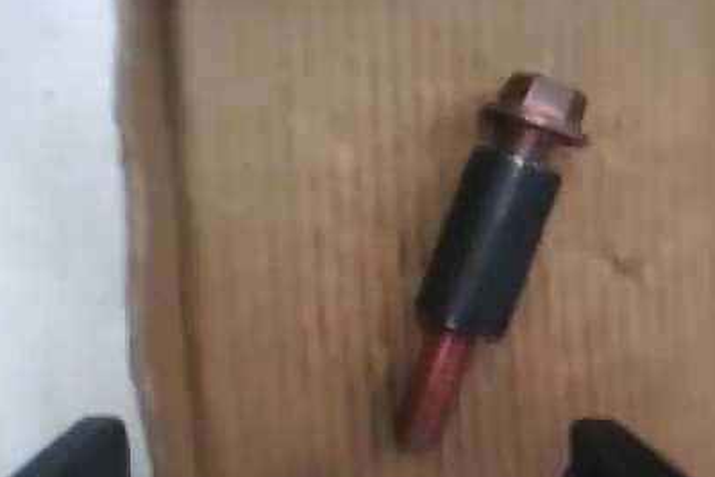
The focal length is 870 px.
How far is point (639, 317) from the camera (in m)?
0.184
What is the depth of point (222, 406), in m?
0.167
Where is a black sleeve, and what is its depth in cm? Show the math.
Pixel: (492, 247)
Opposite edges: (455, 332), (519, 158)
Span in pixels = √((519 − 455)² + (332 − 158)²) = 185 px
Real span ≈ 3.3 cm
Distance from the camera = focal length × real span ÷ span in pixels = 870 × 3.3 ÷ 185 = 15.5 cm
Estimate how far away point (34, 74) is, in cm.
15.6
